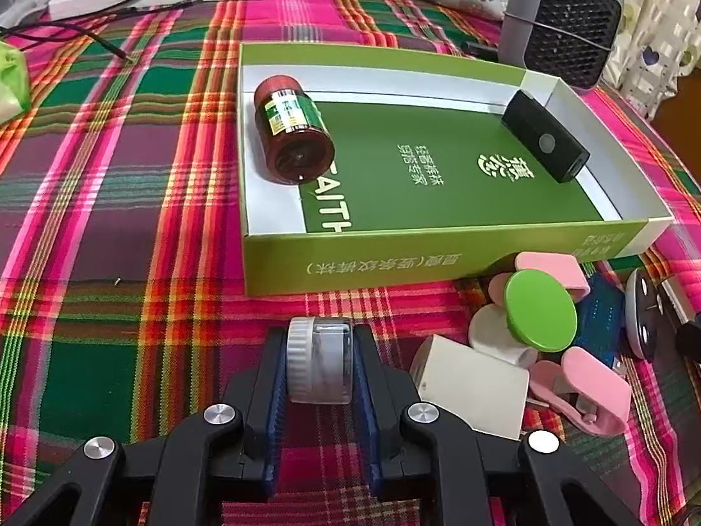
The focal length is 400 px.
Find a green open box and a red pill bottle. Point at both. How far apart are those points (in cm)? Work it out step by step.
Green open box: at (419, 249), depth ≈ 13.5 cm
Red pill bottle: at (294, 130), depth ≈ 16.2 cm
Offset across the image ≈ 6.6 cm
Depth offset = 16.2 - 13.5 = 2.7 cm
Total distance = sqrt(offset across the image^2 + depth offset^2) = sqrt(6.6^2 + 2.7^2) = 7.1 cm
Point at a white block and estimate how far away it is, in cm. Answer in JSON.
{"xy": [470, 387], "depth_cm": 11.1}
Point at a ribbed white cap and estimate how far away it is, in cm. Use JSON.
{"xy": [300, 360], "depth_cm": 10.2}
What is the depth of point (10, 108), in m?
0.19
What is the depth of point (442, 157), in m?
0.21
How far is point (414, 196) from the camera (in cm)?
18.7
